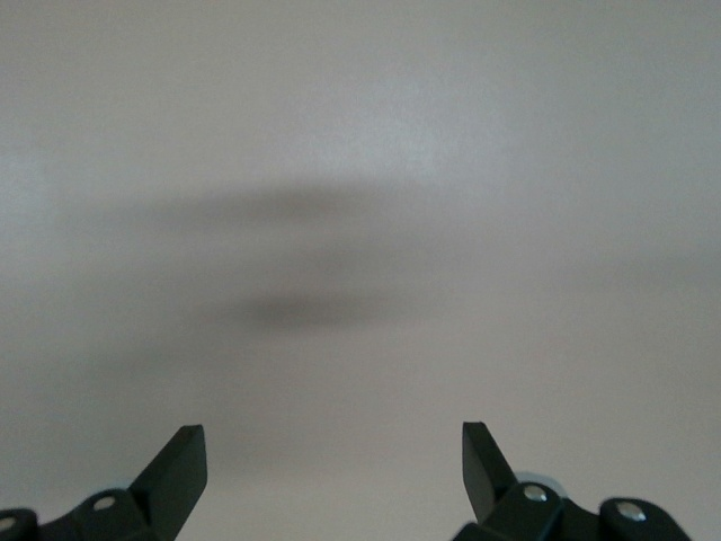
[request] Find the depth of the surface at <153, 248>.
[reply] 15.6 inches.
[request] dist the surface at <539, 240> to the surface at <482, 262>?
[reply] 2.2 inches.
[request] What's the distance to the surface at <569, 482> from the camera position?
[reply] 18.2 inches.
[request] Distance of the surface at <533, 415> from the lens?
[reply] 17.4 inches.
